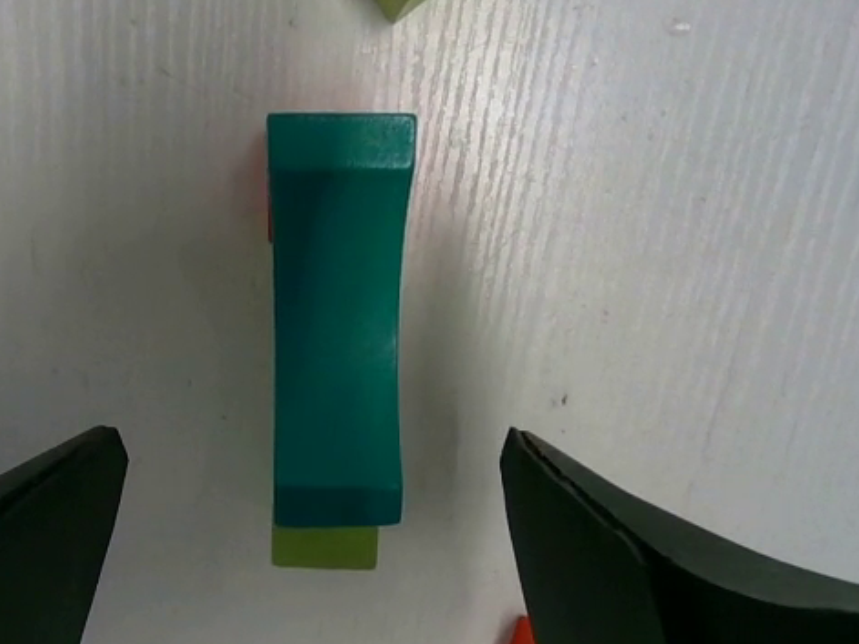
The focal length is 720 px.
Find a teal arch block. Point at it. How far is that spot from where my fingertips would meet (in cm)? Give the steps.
Where the fingertips would meet: at (311, 448), depth: about 14.9 cm
Teal arch block: at (338, 166), depth: about 11.8 cm
Forward = object depth - fingertip depth = 11.8 - 14.9 = -3.1 cm
Right of the fingertips: about 0.6 cm
Down from the fingertips: about -5.0 cm
Distance = sqrt(forward^2 + right^2 + down^2) = sqrt((-3.1)^2 + 0.6^2 + (-5.0)^2) = 5.9 cm
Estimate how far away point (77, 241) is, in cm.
16.8
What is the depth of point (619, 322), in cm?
17.7
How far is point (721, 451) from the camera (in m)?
0.19
